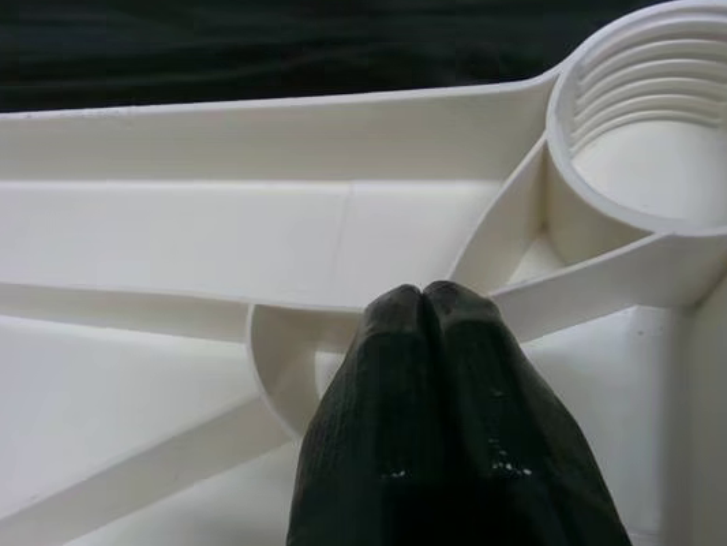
In camera coordinates, the empty socket near x=677, y=146 has a depth of 0.117 m.
In camera coordinates, the point at x=542, y=414 has a depth of 0.061 m.
In camera coordinates, the point at x=684, y=107 has a depth of 0.115 m.
In camera coordinates, the point at x=265, y=176 has a depth of 0.158 m.
